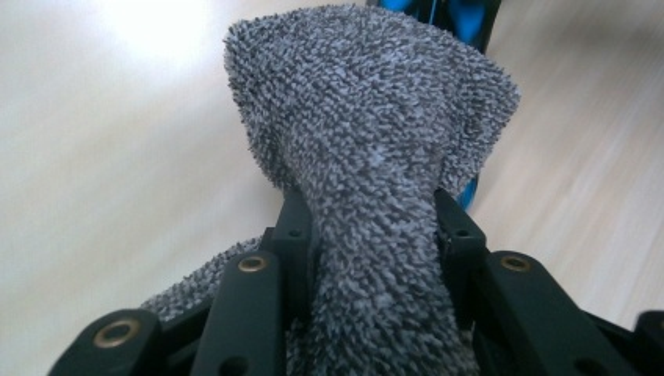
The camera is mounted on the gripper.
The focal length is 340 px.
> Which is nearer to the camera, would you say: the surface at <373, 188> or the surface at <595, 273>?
the surface at <373, 188>
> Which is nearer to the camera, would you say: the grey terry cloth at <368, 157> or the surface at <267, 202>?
the grey terry cloth at <368, 157>
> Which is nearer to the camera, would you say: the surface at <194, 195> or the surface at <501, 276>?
the surface at <501, 276>
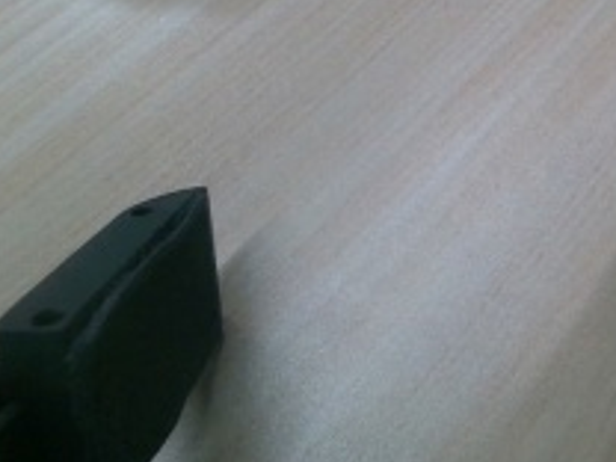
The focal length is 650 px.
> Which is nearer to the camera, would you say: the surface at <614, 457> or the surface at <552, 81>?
the surface at <614, 457>
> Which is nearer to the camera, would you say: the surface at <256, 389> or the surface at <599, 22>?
the surface at <256, 389>
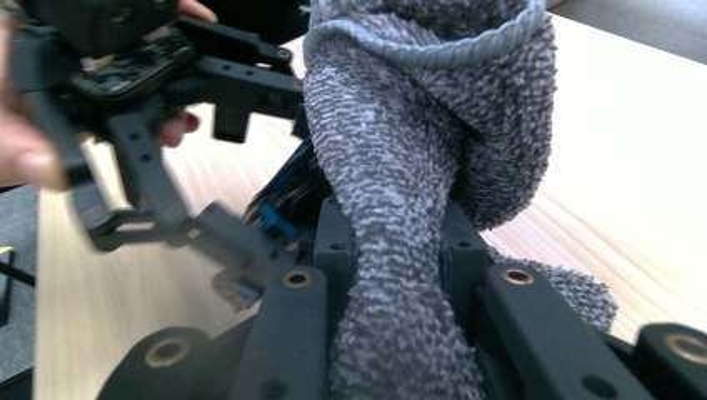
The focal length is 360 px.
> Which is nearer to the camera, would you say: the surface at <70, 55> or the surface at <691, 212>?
the surface at <70, 55>
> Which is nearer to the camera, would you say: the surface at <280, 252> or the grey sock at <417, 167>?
the grey sock at <417, 167>
